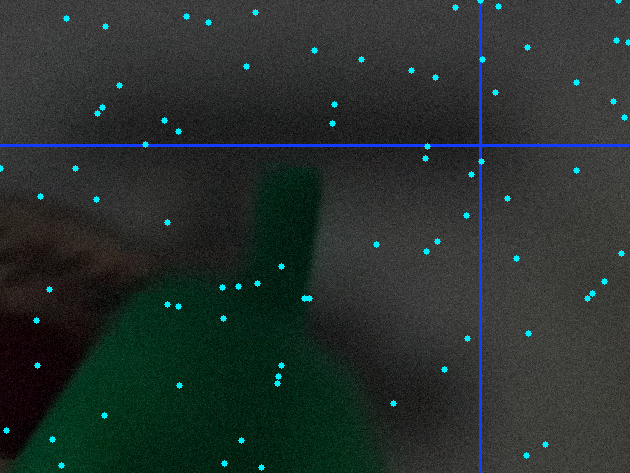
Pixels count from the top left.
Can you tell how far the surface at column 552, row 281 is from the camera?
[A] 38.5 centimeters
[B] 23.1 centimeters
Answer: A
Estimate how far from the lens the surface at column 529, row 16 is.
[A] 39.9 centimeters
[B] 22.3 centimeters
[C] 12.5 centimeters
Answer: A
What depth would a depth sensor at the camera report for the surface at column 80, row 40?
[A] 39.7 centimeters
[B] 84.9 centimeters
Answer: A
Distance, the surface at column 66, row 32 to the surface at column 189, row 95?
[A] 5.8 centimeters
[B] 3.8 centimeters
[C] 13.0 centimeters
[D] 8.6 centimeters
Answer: A
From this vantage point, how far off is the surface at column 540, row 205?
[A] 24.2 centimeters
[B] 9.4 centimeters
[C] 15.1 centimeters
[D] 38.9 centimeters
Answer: D
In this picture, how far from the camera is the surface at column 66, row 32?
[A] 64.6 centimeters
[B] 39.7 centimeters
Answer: B
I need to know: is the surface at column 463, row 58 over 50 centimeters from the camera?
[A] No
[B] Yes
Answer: A
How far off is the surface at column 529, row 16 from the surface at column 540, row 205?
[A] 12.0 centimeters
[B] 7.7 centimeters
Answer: B
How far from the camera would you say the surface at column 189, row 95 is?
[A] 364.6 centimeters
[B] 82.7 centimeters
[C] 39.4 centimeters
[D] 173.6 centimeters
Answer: C
